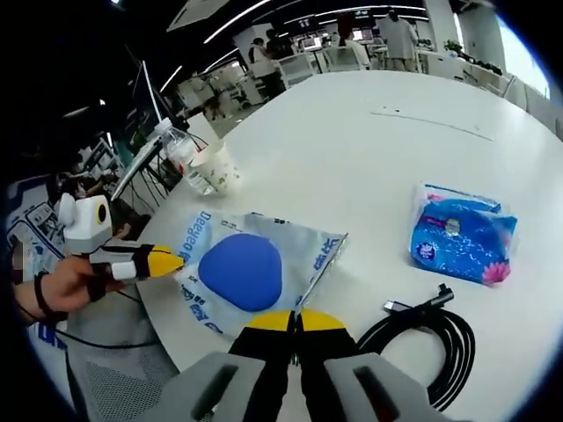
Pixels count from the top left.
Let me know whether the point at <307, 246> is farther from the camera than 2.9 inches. Yes.
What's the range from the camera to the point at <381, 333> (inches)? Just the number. 4.5
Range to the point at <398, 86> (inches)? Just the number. 16.0
